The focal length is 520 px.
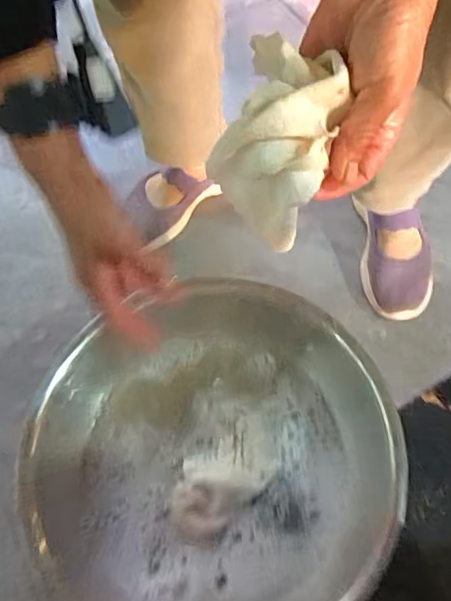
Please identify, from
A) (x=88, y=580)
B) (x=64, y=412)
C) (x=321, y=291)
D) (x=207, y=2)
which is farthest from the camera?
(x=321, y=291)

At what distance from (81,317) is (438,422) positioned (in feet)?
1.606

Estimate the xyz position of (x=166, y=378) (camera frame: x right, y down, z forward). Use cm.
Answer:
(-7.4, 9.8, 66.4)

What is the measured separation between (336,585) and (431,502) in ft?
0.509

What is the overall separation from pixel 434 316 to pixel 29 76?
0.580 m

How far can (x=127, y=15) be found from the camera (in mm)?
462

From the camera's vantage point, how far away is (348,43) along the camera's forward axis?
0.279 m

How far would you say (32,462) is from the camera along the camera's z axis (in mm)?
552

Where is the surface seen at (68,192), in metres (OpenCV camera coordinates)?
(-0.110, -0.076, 0.365)

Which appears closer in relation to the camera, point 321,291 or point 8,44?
point 8,44

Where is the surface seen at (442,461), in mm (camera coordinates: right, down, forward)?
(265, 196, 633)

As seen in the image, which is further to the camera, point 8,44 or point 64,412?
point 64,412

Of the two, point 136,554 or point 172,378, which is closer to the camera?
point 136,554

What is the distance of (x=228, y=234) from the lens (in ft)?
2.567

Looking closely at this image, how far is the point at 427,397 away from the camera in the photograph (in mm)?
667

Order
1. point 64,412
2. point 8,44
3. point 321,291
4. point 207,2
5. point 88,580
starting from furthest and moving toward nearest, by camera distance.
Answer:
point 321,291 → point 64,412 → point 88,580 → point 207,2 → point 8,44

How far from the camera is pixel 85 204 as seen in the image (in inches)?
14.56

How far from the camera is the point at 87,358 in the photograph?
66.0cm

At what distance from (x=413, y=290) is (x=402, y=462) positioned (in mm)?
262

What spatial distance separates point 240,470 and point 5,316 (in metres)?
0.403

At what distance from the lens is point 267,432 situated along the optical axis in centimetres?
62.8

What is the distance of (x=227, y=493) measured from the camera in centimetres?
59.4

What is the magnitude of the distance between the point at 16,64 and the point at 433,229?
621 mm
